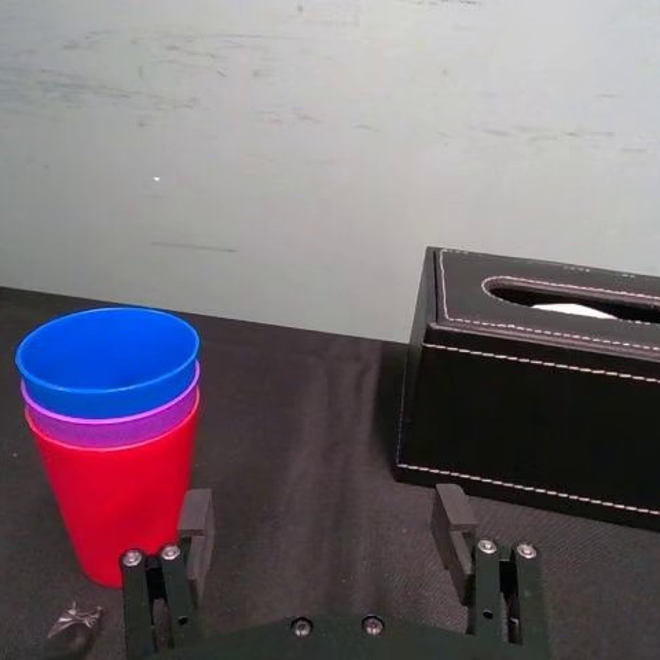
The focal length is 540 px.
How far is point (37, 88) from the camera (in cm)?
68.1
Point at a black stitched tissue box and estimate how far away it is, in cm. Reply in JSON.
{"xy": [545, 404], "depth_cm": 25.4}
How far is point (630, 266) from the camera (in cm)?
66.9
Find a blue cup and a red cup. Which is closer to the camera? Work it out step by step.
Blue cup: at (116, 360), depth ~ 22.8 cm
Red cup: at (120, 495), depth ~ 18.7 cm
Depths: 18.7 < 22.8
Answer: red cup
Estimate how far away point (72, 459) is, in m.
0.180
